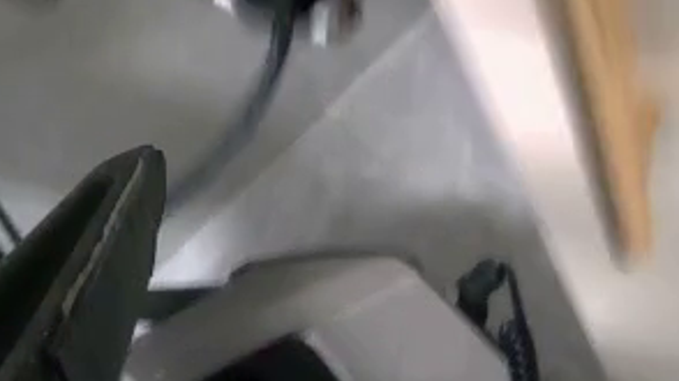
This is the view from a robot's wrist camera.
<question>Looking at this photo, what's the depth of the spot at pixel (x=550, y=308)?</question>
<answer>759 mm</answer>
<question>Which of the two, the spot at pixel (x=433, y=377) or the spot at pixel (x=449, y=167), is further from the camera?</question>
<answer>the spot at pixel (x=449, y=167)</answer>
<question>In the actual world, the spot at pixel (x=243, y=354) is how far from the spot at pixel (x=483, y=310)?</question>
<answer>239 mm</answer>
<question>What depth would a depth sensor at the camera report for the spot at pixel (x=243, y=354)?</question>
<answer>749 mm</answer>
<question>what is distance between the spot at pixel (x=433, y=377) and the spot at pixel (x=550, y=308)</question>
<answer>151 mm</answer>
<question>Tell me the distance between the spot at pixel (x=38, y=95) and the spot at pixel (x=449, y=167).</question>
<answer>436 mm</answer>
